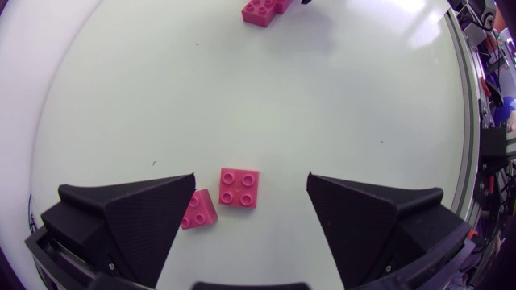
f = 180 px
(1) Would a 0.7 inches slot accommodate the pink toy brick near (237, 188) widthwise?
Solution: No
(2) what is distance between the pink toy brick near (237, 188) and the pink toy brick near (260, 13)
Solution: ~7 inches
